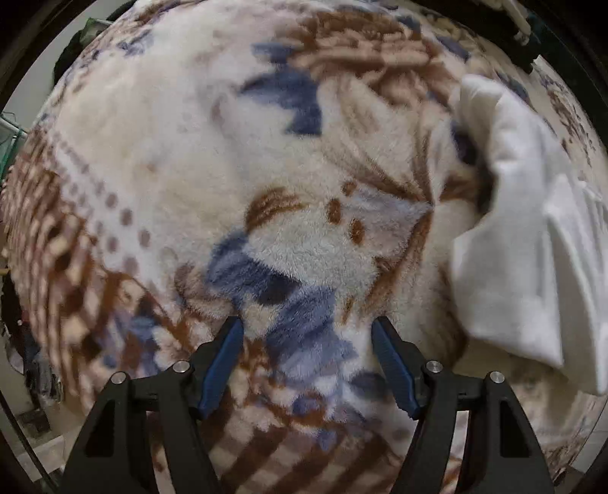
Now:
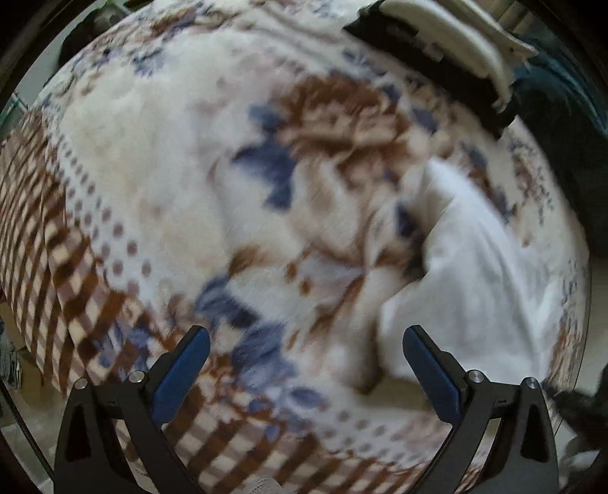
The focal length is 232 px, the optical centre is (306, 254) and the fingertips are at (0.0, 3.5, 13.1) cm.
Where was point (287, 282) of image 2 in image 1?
[329, 230]
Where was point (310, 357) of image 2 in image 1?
[370, 332]
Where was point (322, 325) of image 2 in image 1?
[383, 286]
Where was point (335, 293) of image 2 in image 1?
[396, 240]
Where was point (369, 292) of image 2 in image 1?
[438, 234]
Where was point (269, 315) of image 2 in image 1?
[312, 280]
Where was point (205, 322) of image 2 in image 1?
[224, 297]
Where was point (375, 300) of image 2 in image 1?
[449, 244]
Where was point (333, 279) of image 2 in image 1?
[391, 221]
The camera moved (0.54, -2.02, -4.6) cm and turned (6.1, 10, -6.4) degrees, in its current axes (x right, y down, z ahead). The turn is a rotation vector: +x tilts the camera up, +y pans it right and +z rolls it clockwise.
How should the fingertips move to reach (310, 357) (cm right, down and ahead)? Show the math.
In image 1: (370, 332)
Lens distortion: too large to triangulate
Depth by eye ≈ 14.2 cm
Right of the camera ≈ 0.3 cm
Down from the camera ≈ 6.8 cm
From the fingertips = (right, down, depth) - fingertips = (0.3, 6.8, 14.2) - (0.0, 3.5, 13.1) = (0.3, 3.3, 1.1) cm
If I closed now, would that point be between the fingertips? no
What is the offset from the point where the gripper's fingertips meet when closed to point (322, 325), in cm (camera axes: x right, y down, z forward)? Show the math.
In image 1: (383, 286)
Lens distortion: too large to triangulate
Depth by eye ≈ 14.9 cm
Right of the camera ≈ 1.1 cm
Down from the camera ≈ 4.7 cm
From the fingertips = (right, down, depth) - fingertips = (1.1, 4.7, 14.9) - (0.0, 3.5, 13.1) = (1.1, 1.2, 1.8) cm
If I closed now, would that point be between the fingertips? maybe
